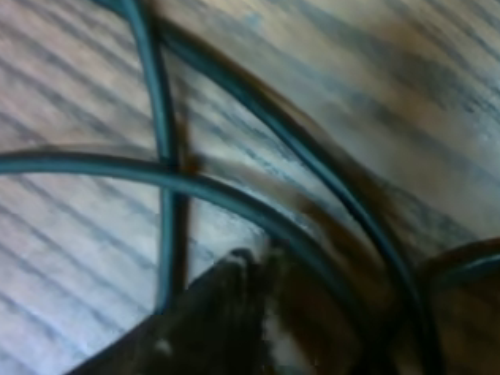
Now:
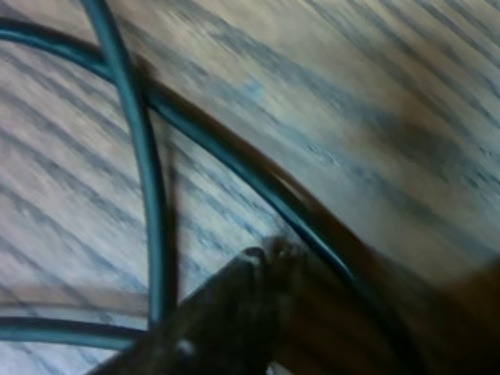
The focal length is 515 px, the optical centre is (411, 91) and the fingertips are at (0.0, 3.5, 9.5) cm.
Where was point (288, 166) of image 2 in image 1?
[288, 93]
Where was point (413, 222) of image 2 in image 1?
[410, 145]
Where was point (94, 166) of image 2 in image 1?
[98, 97]
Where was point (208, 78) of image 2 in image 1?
[208, 10]
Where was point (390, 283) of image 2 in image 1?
[388, 202]
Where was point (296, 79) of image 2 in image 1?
[295, 10]
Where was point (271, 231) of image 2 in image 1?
[273, 159]
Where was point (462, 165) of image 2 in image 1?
[458, 91]
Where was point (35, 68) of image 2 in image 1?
[35, 2]
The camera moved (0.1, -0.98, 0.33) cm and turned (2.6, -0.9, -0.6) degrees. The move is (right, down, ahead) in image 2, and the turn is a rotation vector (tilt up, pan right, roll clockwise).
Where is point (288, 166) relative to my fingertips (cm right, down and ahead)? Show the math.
In image 1: (288, 93)
Lens distortion: small
Corrected for the turn = (288, 93) rotated by (-2.6, 0.9, 0.6) degrees = (296, 115)
Disparity in y = 115 - 166 = -51 px
Pixels from centre = 115 - 91 = 24 px
Depth = (focal length * move down - pixels from centre * move ahead) / disparity = (515 * (-0.98) - 24 * 0.33) / (-51) = (-504.7 - 7.92) / (-51) = -512.62 / (-51) = 10.1 cm
Right of the camera = (x - centre x) * depth / focal length = (288 - 411) * 10.1 / 515 = -2.4 cm
Down from the camera = (y - centre y) * depth / focal length = (166 - 91) * 10.1 / 515 = 1.5 cm
Offset = (right, down, depth) - fingertips = (-2.4, 1.5, 10.1) - (0.0, 3.5, 9.5) = (-2.4, -2.0, 0.6) cm
Would closing now pinch that exact spot? maybe
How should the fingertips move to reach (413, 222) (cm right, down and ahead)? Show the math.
In image 1: (410, 145)
Lens distortion: small
Corrected for the turn = (410, 145) rotated by (-2.6, 0.9, 0.6) degrees = (417, 169)
Disparity in y = 169 - 222 = -53 px
Pixels from centre = 169 - 91 = 78 px
Depth = (focal length * move down - pixels from centre * move ahead) / disparity = (515 * (-0.98) - 78 * 0.33) / (-53) = (-504.7 - 25.74) / (-53) = -530.44 / (-53) = 10.0 cm
Right of the camera = (x - centre x) * depth / focal length = (413 - 411) * 10.0 / 515 = 0.0 cm
Down from the camera = (y - centre y) * depth / focal length = (222 - 91) * 10.0 / 515 = 2.5 cm
Offset = (right, down, depth) - fingertips = (0.0, 2.5, 10.0) - (0.0, 3.5, 9.5) = (0.0, -1.0, 0.5) cm
Would closing now pinch that exact spot? maybe
